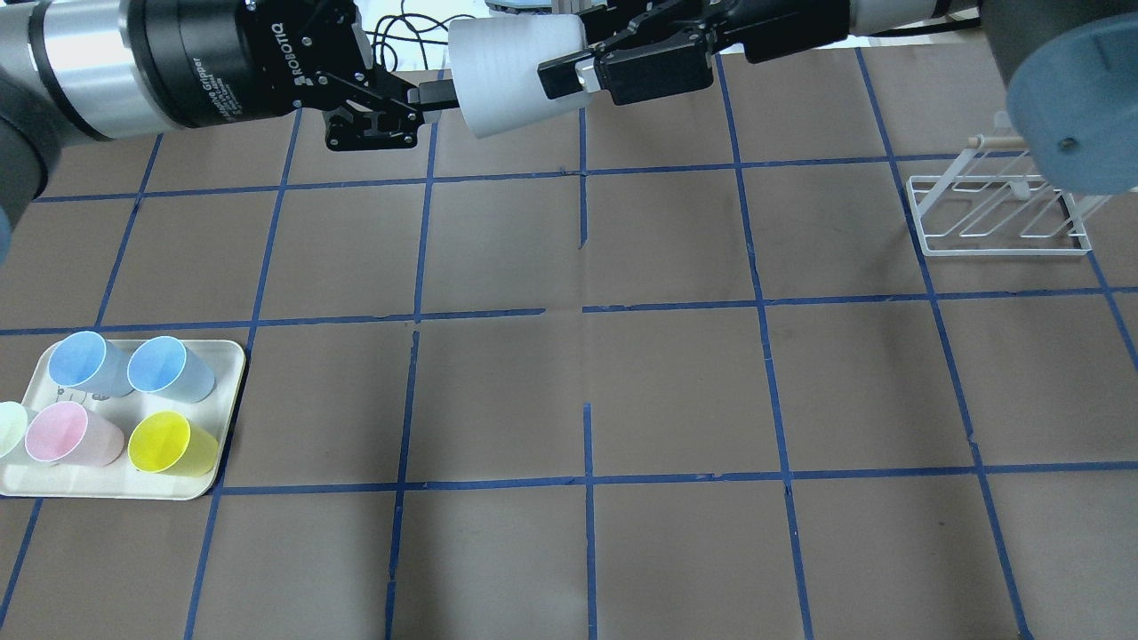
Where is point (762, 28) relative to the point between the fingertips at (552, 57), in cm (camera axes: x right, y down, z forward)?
11.8, 1.2, -6.8
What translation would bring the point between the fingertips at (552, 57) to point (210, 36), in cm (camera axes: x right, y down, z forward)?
-17.6, 2.6, -8.7
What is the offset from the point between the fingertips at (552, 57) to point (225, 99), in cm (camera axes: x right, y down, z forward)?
-17.9, 5.2, -6.8
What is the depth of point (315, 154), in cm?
103.4
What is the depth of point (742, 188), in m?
0.951
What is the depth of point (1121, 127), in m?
0.244
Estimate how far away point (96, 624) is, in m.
0.747
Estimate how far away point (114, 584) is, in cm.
76.9
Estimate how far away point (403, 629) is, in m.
0.722
